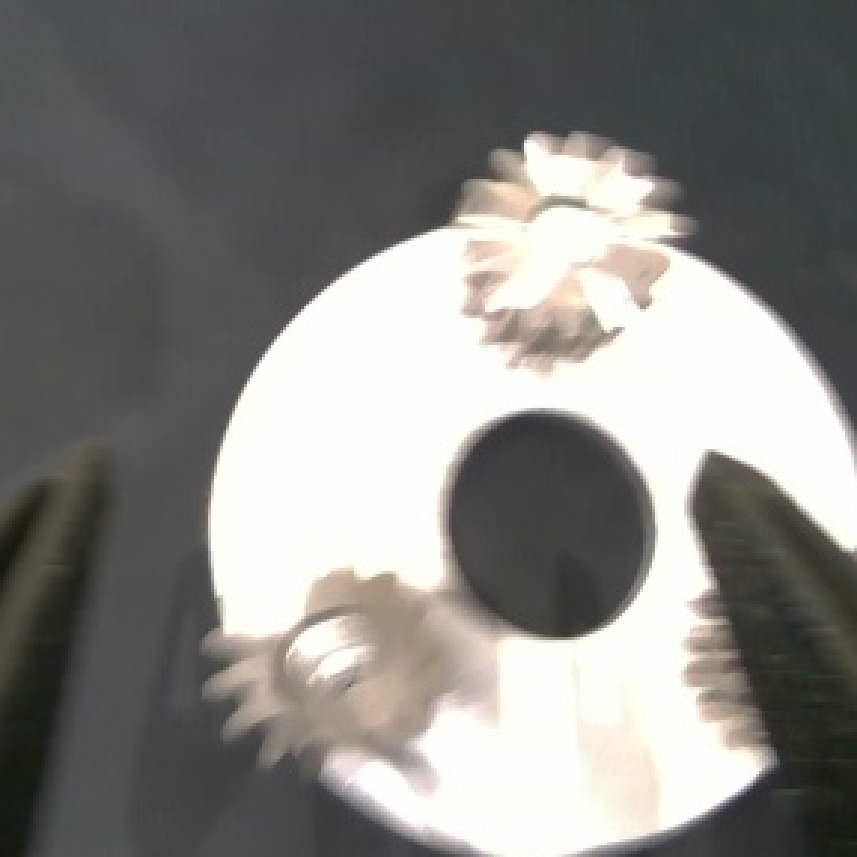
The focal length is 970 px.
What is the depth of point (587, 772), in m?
0.203
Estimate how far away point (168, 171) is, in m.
0.226
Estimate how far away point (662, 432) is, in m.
0.213
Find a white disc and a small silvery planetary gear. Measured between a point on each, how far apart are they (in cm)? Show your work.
White disc: pixel (572, 754), depth ≈ 20.3 cm
Small silvery planetary gear: pixel (566, 221), depth ≈ 21.4 cm
Gap in the image plane ≈ 11.5 cm
Depth gap = 21.4 - 20.3 = 1.1 cm
Distance = √(gap in the image plane² + depth gap²) = √(11.5² + 1.1²) = 11.6 cm
